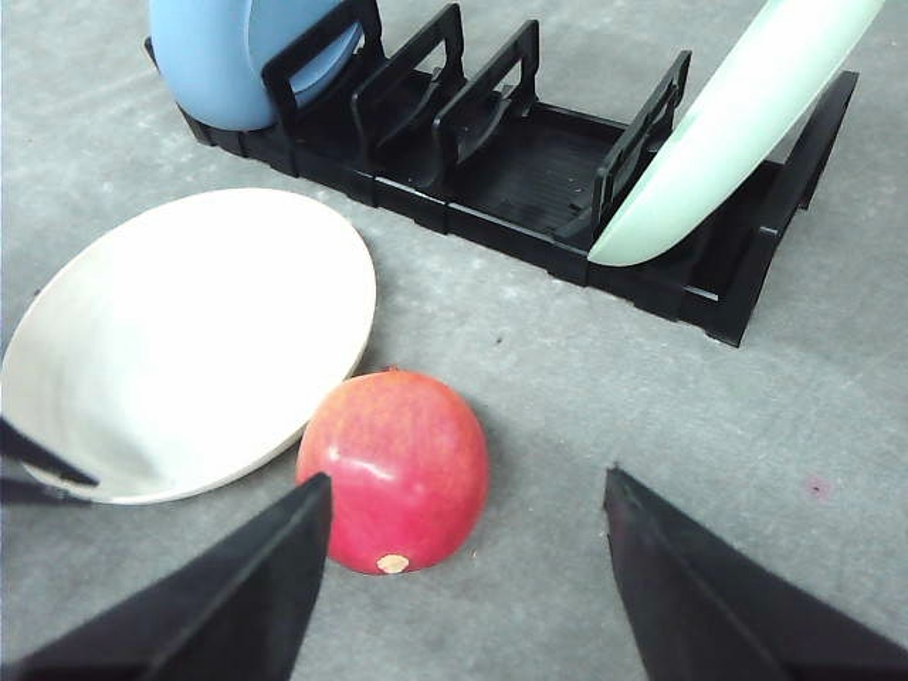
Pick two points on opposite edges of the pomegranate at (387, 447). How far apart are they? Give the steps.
Real size ≈ 7.6 cm
Endpoints: (372, 375), (413, 569)
Apparent size = √((413 − 372)² + (569 − 375)²) = 198 px
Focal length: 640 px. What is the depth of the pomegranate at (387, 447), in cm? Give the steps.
Distance = focal length × real size / apparent size = 640 × 7.6 / 198 = 24.6 cm
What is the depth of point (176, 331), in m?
0.38
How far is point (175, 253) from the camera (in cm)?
40.2
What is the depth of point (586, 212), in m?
0.35
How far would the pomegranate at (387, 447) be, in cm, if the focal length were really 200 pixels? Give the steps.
Distance = focal length × real size / apparent size = 200 × 7.6 / 198 = 7.7 cm
